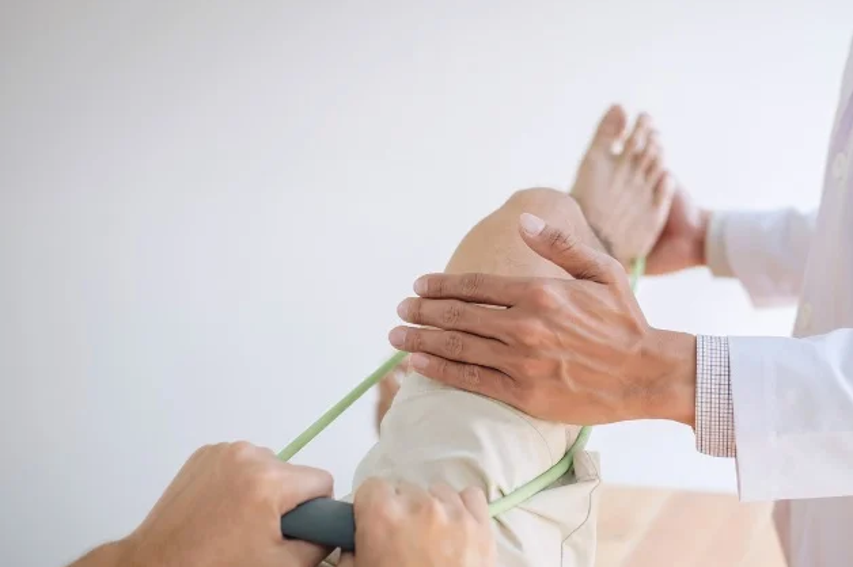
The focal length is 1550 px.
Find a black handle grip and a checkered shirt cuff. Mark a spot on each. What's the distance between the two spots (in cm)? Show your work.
Black handle grip: at (322, 524), depth ≈ 94.8 cm
Checkered shirt cuff: at (715, 399), depth ≈ 104.2 cm
Offset across the image ≈ 26.3 cm
Depth offset = 104.2 - 94.8 = 9.4 cm
Straight-line distance = √(offset across the image² + depth offset²) = √(26.3² + 9.4²) = 27.9 cm
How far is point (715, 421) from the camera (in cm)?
104.5
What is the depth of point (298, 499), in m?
0.963
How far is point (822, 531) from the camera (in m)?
1.237
